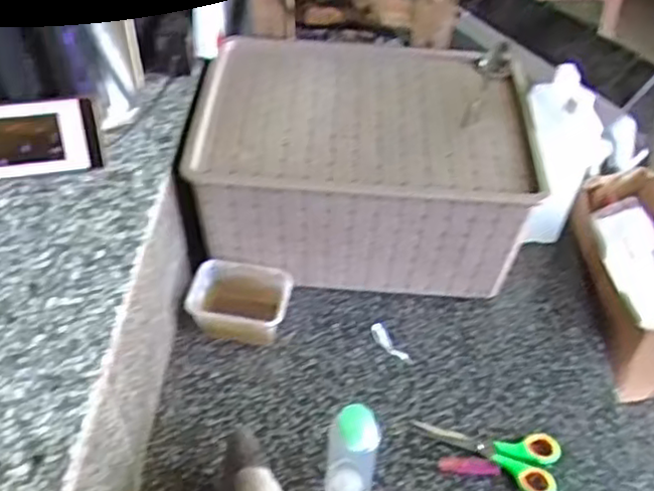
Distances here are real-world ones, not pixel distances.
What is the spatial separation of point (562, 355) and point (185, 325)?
1.434 ft

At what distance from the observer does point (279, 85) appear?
2.820ft

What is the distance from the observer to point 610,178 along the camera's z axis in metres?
0.996

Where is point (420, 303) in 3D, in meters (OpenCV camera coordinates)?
(0.113, 0.070, 0.849)

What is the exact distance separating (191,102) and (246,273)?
0.693ft

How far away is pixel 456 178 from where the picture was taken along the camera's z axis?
2.473ft

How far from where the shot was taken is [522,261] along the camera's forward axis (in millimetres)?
915

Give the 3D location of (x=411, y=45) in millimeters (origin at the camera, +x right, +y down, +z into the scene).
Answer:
(112, -266, 931)

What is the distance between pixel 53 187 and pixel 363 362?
14.88 inches

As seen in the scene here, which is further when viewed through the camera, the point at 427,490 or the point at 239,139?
the point at 239,139

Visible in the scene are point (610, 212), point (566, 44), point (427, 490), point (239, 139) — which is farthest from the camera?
point (566, 44)

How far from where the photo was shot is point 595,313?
86.7 centimetres

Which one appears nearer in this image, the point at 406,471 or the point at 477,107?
the point at 406,471

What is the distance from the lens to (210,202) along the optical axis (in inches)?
29.70

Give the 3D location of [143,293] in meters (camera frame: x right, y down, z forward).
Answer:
(-0.175, 0.046, 0.666)

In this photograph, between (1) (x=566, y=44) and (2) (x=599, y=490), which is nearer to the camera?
(2) (x=599, y=490)

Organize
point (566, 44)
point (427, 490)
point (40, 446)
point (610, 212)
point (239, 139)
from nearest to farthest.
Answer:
point (40, 446), point (427, 490), point (239, 139), point (610, 212), point (566, 44)

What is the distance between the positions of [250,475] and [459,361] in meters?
0.292

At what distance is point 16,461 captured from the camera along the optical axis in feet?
1.674

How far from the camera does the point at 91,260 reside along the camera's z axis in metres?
0.644

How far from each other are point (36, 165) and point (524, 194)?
50.4cm

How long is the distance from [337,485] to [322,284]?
9.89 inches

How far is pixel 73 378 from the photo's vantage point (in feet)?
1.828
